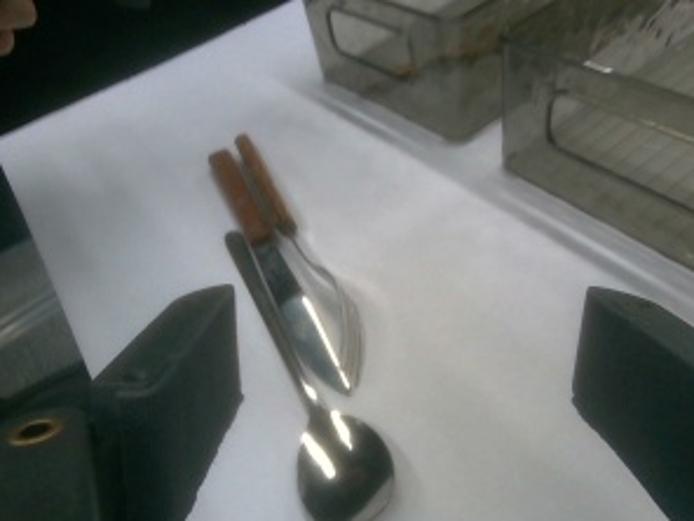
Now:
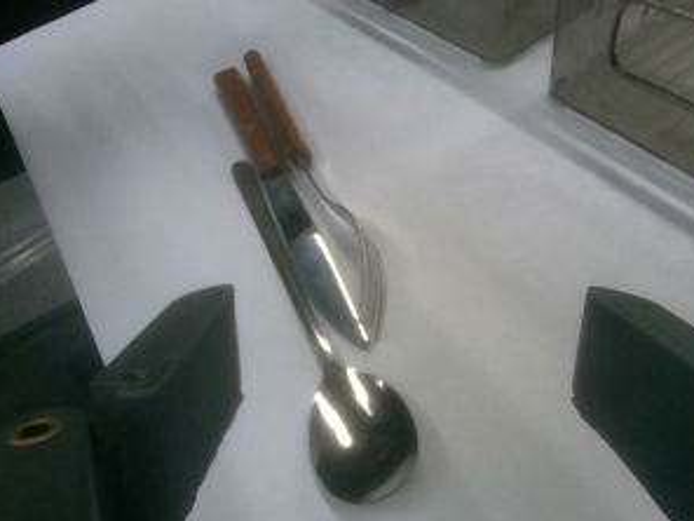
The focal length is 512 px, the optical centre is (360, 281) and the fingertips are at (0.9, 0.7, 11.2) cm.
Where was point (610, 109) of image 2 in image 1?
[554, 178]
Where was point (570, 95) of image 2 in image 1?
[520, 167]
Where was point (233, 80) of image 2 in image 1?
[225, 161]
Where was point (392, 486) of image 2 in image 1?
[372, 513]
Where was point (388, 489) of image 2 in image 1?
[368, 515]
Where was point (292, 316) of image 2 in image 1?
[281, 367]
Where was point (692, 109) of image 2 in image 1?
[619, 180]
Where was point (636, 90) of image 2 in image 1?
[573, 164]
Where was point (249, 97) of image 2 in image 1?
[240, 175]
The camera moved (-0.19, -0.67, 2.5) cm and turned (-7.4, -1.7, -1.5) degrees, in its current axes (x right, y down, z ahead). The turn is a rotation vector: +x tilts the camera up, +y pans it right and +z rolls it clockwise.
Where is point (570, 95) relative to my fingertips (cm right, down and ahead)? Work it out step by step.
In image 1: (520, 167)
Lens distortion: small
With the camera's turn undone = (520, 167) rotated by (7.4, 1.7, 1.5) degrees = (547, 98)
Shift in x = 547 - 570 = -23 px
Pixels from centre = 547 - 360 = 187 px
Depth = (focal length * move right - pixels from centre * move ahead) / shift = (512 * (-0.19) - 187 * 2.5) / (-23) = (-97.28 - 467.5) / (-23) = -564.78 / (-23) = 24.6 cm
Right of the camera: about 10.2 cm
Down from the camera: about -9.1 cm
Offset = (right, down, depth) - fingertips = (10.2, -9.1, 24.6) - (0.9, 0.7, 11.2) = (9.3, -9.8, 13.4) cm
Would closing now pinch that exact spot? no
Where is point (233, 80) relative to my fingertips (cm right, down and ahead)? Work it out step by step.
In image 1: (225, 161)
Lens distortion: small
With the camera's turn undone = (225, 161) rotated by (7.4, 1.7, 1.5) degrees = (240, 86)
Shift in x = 240 - 233 = 7 px, too small to triangulate
Estimated depth: about 29.3 cm
Right of the camera = (x - centre x) * depth / focal length = (233 - 360) * 29.3 / 512 = -7.3 cm
Down from the camera = (y - centre y) * depth / focal length = (80 - 281) * 29.3 / 512 = -11.5 cm
Offset = (right, down, depth) - fingertips = (-7.3, -11.5, 29.3) - (0.9, 0.7, 11.2) = (-8.2, -12.2, 18.1) cm
Would closing now pinch that exact spot? no
